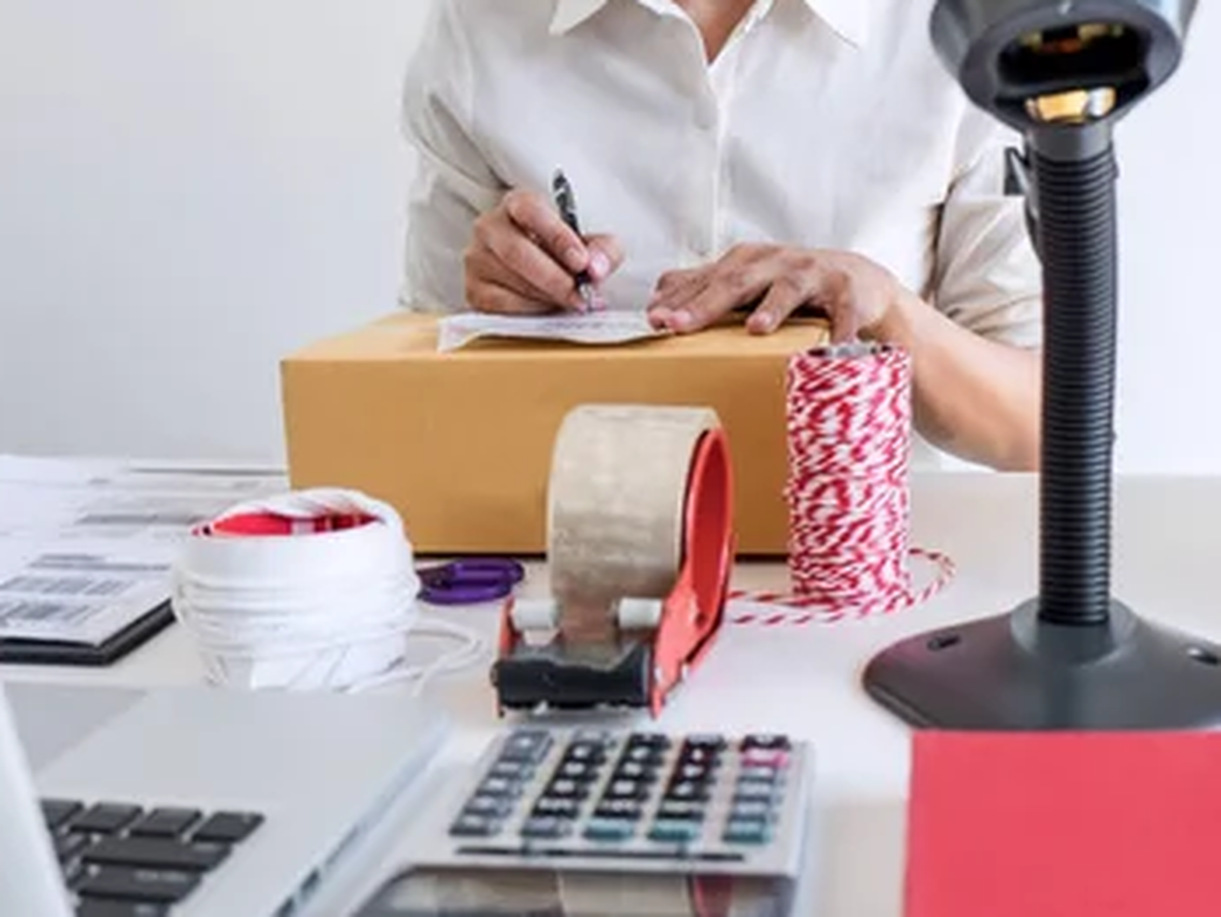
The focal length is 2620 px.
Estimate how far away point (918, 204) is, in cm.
131.6
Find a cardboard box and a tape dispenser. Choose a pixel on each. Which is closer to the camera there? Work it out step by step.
Cardboard box: pixel (516, 414), depth ≈ 94.9 cm
Tape dispenser: pixel (624, 561), depth ≈ 82.8 cm
Depths: 82.8 < 94.9
Closer to the camera: tape dispenser
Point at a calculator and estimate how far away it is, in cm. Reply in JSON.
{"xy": [600, 873], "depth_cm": 66.0}
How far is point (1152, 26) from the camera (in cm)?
71.1
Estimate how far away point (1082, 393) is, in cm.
79.1
